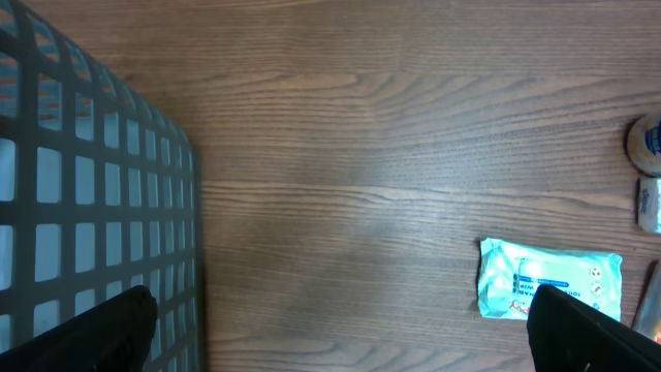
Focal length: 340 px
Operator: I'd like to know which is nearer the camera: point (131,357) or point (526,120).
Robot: Point (131,357)
